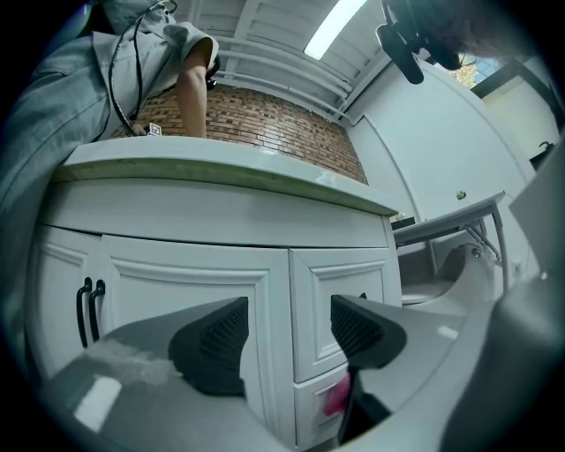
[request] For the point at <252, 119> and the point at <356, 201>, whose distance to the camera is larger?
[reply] The point at <252, 119>
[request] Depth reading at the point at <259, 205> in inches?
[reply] 8.0 inches
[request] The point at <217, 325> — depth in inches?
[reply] 2.1 inches
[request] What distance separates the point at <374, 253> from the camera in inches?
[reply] 10.6 inches
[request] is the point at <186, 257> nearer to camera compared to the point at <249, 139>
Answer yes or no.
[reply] Yes
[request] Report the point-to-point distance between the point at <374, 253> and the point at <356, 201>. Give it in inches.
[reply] 5.0 inches
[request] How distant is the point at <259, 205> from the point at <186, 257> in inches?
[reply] 4.9 inches
